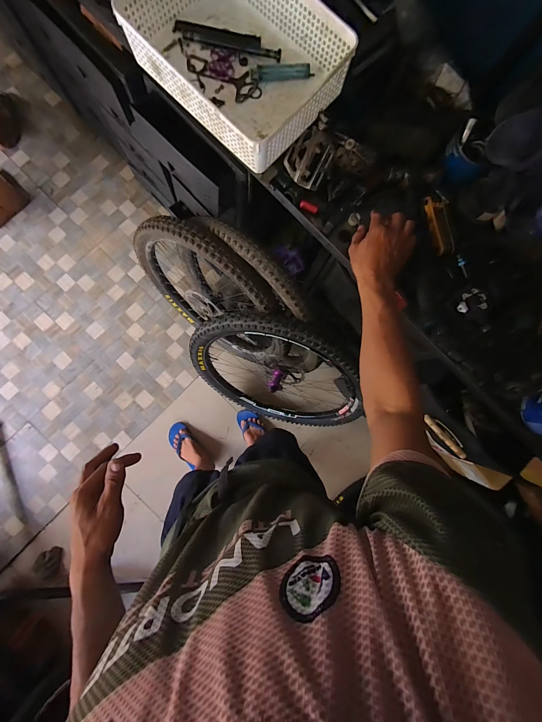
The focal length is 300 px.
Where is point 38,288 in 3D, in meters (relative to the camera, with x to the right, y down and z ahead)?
(-1.076, -0.337, 1.370)

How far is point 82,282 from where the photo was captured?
1.390 metres

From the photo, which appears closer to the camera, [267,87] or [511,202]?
[267,87]

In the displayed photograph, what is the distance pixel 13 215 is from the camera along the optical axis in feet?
4.561

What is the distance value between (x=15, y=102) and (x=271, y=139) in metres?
1.814

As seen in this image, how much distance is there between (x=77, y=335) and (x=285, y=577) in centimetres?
149.7

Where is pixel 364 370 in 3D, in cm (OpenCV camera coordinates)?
(15.2, 1.5, 48.2)

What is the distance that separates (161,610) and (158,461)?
1236 mm

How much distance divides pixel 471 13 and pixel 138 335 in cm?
140.4

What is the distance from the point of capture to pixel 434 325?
0.607 metres

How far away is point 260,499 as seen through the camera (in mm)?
395

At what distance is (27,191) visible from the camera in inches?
55.61

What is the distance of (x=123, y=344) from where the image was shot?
1.383 m

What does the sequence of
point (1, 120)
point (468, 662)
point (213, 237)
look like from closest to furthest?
point (468, 662), point (213, 237), point (1, 120)

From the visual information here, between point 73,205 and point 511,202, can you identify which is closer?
point 511,202

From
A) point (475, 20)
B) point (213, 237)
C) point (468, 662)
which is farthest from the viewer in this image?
point (213, 237)

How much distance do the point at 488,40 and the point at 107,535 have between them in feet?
3.298

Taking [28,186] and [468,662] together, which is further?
[28,186]

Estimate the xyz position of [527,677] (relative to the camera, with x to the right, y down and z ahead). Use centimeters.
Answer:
(58.4, 72.1, 67.3)

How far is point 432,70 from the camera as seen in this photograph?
0.583m

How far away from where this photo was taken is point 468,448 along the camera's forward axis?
0.726 m

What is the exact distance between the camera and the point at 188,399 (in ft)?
4.580

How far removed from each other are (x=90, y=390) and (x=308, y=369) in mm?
1018
